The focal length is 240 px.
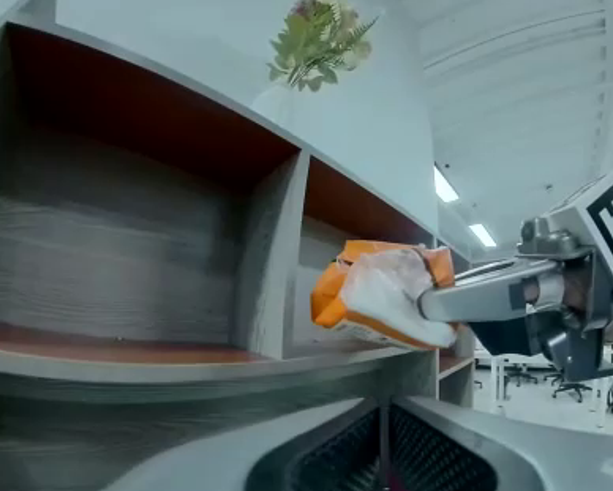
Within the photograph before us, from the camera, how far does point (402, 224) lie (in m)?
0.399

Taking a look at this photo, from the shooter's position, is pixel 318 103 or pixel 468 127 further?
pixel 468 127

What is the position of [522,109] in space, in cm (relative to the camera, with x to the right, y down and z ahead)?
(181.5, -136.5, 149.7)

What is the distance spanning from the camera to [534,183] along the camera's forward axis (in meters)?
2.218

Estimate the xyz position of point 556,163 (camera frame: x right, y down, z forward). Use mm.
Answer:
(2789, -1146, 1796)

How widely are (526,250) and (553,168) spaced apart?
131.45 inches

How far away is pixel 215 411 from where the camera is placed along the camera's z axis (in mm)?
251

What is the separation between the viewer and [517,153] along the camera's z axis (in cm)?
195.2

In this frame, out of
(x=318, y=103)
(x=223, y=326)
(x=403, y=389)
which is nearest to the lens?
(x=223, y=326)

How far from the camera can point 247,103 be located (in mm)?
380

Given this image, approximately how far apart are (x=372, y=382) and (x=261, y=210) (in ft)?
1.250

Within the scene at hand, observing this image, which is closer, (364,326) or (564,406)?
(364,326)

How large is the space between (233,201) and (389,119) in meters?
0.592

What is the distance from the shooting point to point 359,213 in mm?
379

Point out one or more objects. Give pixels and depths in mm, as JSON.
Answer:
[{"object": "pack", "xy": [373, 299], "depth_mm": 158}]

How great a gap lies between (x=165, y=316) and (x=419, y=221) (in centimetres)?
40.1

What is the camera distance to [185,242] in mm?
290

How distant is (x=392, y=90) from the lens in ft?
2.445
